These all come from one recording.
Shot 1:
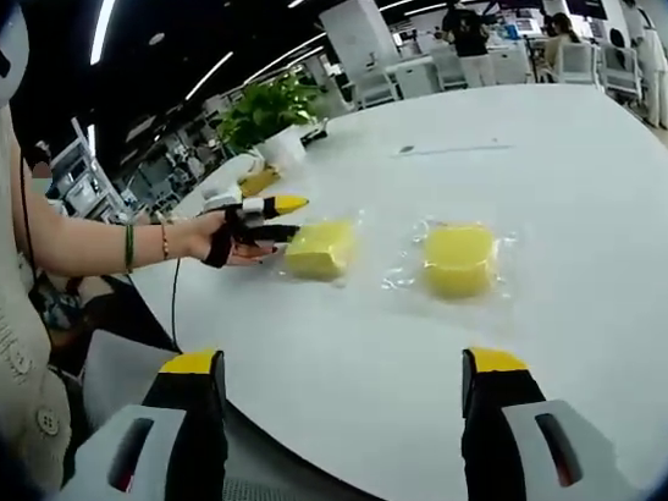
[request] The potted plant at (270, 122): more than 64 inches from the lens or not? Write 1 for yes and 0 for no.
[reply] 0
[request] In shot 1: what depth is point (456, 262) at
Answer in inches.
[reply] 9.1 inches from the camera.
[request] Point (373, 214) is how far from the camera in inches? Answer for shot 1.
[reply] About 16.6 inches.
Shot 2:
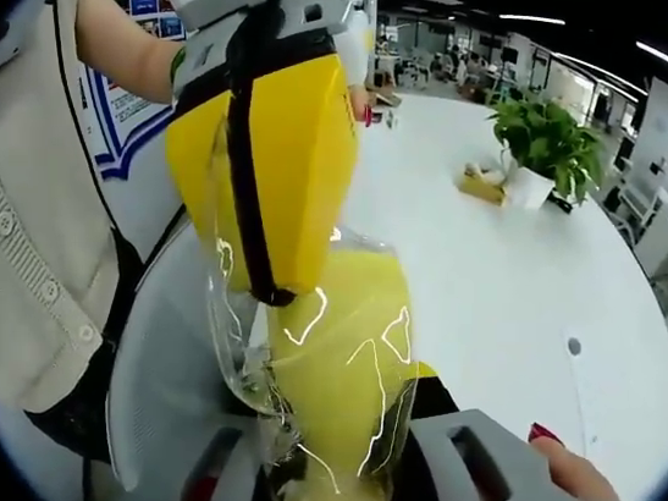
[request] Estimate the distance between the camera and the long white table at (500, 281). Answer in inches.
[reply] Maybe 17.2 inches.
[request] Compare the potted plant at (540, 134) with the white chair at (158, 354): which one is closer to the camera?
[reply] Pretty sure it's the white chair.
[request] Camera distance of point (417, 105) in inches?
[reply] Maybe 49.1 inches.
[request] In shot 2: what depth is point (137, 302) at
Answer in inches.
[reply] Its depth is about 10.2 inches.
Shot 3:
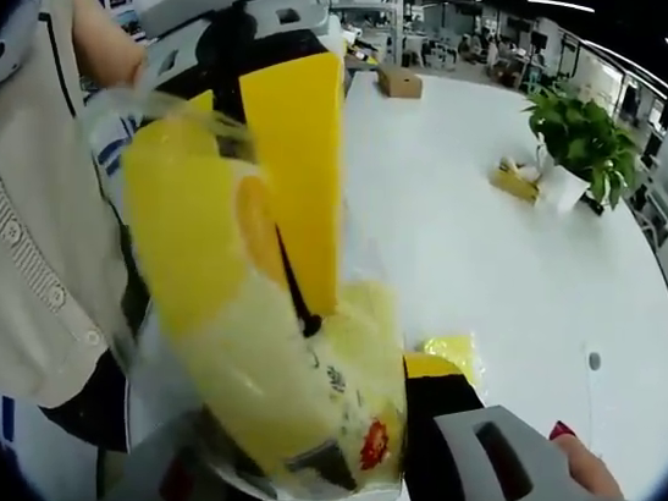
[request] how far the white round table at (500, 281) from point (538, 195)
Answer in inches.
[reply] My estimate is 13.3 inches.
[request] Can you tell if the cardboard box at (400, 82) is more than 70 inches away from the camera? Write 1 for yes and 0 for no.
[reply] 0
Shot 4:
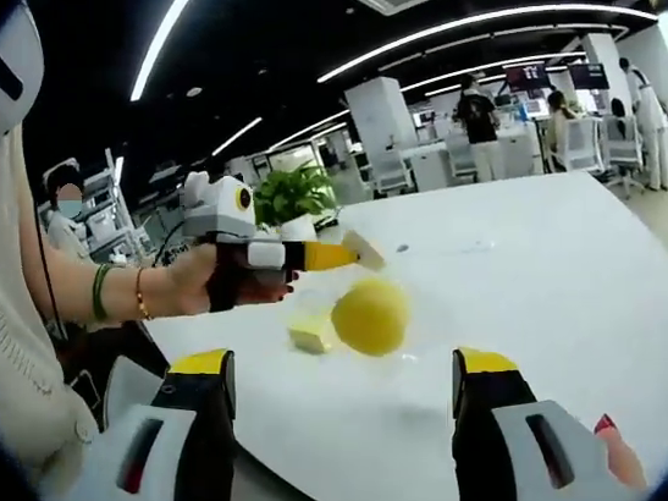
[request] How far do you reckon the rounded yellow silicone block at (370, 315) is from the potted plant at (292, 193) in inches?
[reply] It's about 30.0 inches.
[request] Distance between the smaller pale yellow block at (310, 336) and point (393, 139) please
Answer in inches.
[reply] Somewhere around 223.7 inches.
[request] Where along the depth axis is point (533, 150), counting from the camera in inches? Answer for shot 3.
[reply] Maybe 26.8 inches.
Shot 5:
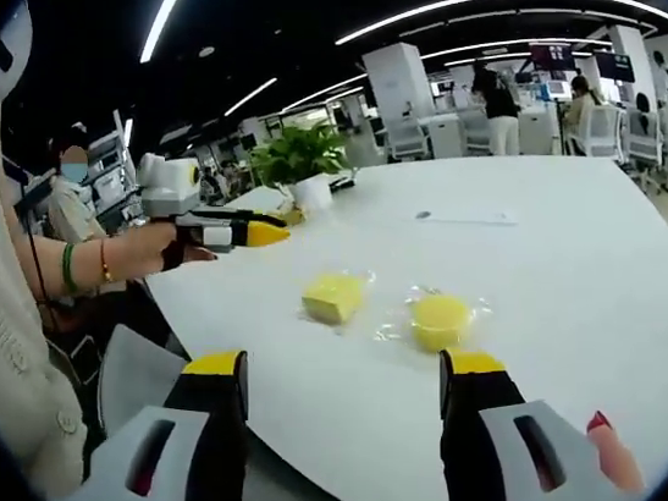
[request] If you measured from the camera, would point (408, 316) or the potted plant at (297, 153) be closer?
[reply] Point (408, 316) is nearer.
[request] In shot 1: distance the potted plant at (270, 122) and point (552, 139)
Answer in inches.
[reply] That's roughly 30.3 inches.
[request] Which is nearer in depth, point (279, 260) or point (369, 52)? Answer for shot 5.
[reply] Point (279, 260) is closest.
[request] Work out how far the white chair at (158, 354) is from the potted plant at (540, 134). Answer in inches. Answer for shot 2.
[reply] Best guess: 33.5 inches.
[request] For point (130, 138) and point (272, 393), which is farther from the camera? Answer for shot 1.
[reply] Point (130, 138), by depth.
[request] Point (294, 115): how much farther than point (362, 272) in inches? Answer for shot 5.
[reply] 189.2 inches farther.
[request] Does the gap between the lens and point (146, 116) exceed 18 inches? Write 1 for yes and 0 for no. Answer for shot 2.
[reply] 1
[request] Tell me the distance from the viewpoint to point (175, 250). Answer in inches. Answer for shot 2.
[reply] 12.7 inches, roughly.
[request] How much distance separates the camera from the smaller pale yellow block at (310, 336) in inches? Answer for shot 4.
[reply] Roughly 16.8 inches.
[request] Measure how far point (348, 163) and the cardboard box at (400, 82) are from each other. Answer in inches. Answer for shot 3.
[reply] Somewhere around 24.3 inches.
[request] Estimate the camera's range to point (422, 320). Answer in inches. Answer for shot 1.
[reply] Depth: 9.7 inches.
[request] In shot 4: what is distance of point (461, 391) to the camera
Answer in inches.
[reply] 3.0 inches, roughly.
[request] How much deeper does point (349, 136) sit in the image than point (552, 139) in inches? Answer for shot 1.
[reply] Just about 19.7 inches.
